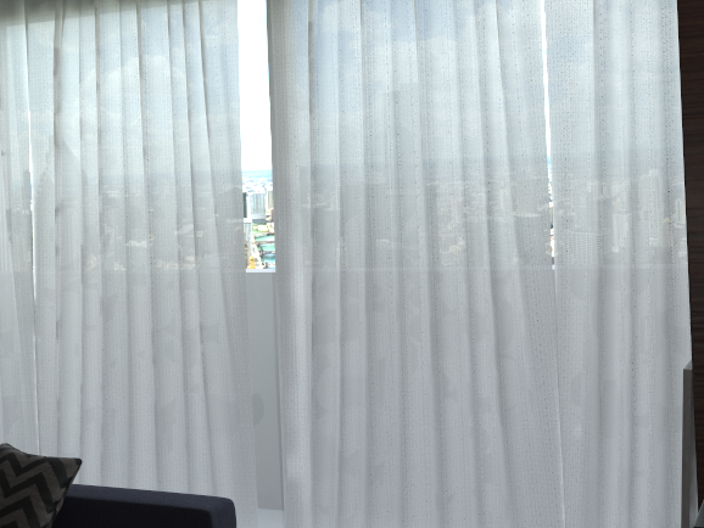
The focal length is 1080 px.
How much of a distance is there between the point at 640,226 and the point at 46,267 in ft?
8.67

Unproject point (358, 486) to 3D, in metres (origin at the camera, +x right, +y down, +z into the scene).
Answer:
(0.03, 0.87, 4.30)

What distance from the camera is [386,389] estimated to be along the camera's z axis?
13.8ft

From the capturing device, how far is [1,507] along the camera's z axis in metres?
4.01

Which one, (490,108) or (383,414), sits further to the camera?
(383,414)

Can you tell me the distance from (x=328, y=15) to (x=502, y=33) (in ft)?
2.40

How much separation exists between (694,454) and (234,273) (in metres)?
2.59

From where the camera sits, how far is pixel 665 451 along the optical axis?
3.75 meters

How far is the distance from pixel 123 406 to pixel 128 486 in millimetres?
339

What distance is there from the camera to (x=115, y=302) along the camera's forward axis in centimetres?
474

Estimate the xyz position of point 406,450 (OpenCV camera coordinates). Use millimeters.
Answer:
(206, 709, 4154)

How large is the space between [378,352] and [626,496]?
40.9 inches

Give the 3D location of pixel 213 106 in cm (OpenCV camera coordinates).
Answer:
(-58, -66, 447)

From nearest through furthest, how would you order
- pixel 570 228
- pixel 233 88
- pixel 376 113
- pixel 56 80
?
pixel 570 228
pixel 376 113
pixel 233 88
pixel 56 80

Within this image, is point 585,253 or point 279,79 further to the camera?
point 279,79

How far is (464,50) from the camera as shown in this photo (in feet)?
13.0

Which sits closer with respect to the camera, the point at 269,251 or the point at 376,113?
the point at 376,113

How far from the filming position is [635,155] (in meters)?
3.74

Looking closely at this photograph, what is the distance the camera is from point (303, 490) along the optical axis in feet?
14.4

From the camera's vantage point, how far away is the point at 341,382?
424cm

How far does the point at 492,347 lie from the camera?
4025 millimetres

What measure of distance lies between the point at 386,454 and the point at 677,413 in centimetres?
112

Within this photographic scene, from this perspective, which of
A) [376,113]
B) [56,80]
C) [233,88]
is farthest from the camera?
[56,80]
